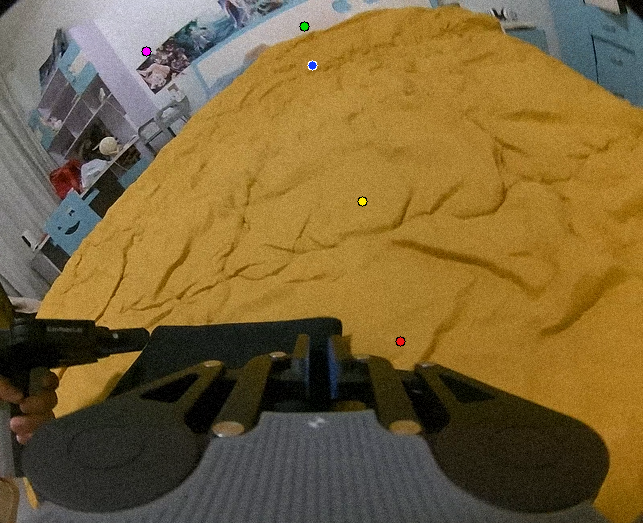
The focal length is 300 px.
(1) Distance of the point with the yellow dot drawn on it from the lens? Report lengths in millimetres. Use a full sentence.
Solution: As far as I can tell, the point with the yellow dot drawn on it is 290 mm from the camera.
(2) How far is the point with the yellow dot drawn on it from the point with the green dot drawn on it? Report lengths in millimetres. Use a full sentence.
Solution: Straight-line distance, the point with the yellow dot drawn on it to the point with the green dot drawn on it: 1692 mm.
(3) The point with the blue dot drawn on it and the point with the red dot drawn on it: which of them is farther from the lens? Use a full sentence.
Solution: Of the point with the blue dot drawn on it and the point with the red dot drawn on it, the one sitting further away is the point with the blue dot drawn on it.
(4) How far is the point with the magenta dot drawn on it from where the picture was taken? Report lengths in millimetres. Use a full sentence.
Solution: From the lens, the point with the magenta dot drawn on it is about 1475 mm away.
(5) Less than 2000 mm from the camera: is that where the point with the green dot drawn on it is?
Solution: Yep.
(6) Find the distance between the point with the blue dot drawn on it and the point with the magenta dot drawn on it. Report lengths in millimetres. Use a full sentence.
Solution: Measured in 3D, the distance from the point with the blue dot drawn on it to the point with the magenta dot drawn on it is 1501 mm.
